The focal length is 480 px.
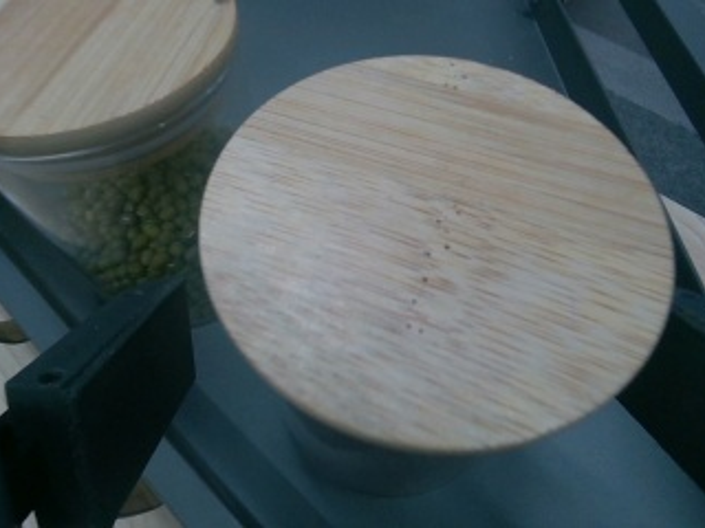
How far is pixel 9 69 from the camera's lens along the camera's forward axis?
101mm

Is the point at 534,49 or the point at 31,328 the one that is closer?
the point at 31,328

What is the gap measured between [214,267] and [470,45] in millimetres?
248

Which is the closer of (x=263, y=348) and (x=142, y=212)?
(x=263, y=348)

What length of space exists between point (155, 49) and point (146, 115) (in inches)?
0.69

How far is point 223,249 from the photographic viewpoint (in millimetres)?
77

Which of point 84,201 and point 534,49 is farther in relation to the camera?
point 534,49

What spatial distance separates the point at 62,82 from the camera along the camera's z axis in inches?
3.94

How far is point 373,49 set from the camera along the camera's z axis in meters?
0.268

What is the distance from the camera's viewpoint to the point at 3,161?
0.100m

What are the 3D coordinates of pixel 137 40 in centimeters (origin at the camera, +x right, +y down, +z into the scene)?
(-4.8, -5.0, 10.6)

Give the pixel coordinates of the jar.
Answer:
[435,249]

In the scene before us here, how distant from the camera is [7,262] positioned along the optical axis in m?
0.176

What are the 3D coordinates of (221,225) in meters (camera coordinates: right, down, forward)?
(-0.022, -0.006, 0.080)

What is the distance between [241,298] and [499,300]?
4.0 centimetres

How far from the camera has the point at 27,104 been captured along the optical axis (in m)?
0.097

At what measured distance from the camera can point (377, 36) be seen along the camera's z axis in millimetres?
273

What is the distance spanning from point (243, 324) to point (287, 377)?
11 mm
